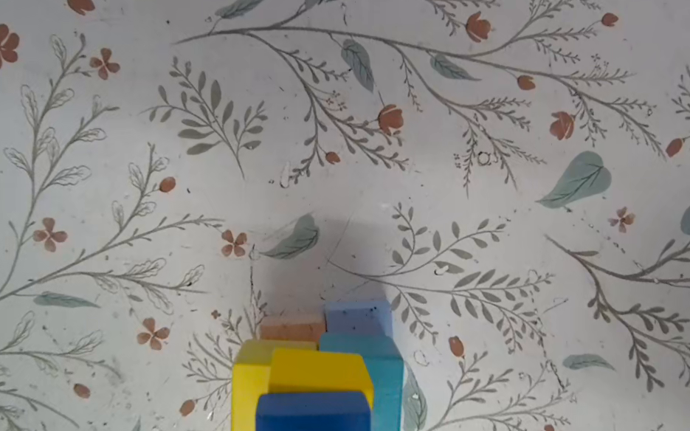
**Give me the depth of pixel <511, 31>.**
230 mm

**Is pixel <466, 124> in excess of 100 mm from the lens?**
yes

**Give me the depth of pixel <136, 133>.**
222 mm

**How far off is pixel <46, 5> from whoever took this picture?**
219 mm

**Give the depth of pixel <143, 314> relative to the camera.**
224 mm

**Tell me the distance between the camera and pixel <150, 71>.**
222 mm

